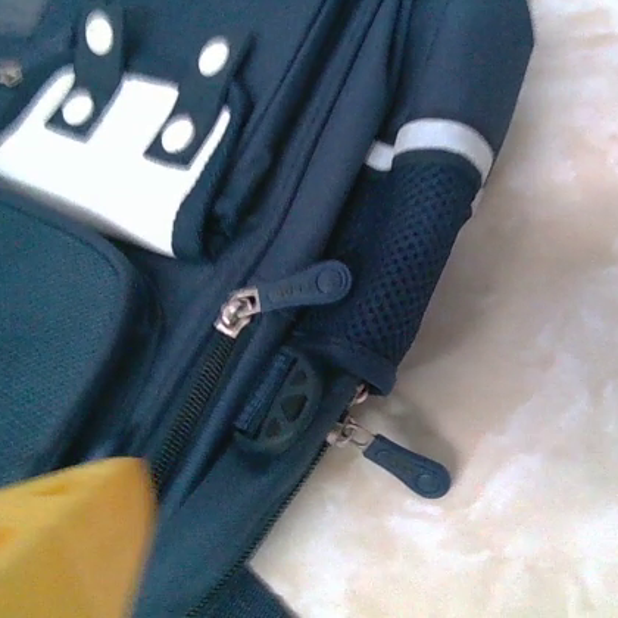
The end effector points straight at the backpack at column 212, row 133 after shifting 6.5 cm to the left and 2.7 cm up.
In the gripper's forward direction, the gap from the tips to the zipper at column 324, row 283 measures 9.2 cm.
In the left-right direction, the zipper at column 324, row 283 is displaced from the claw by 2.1 cm to the left.
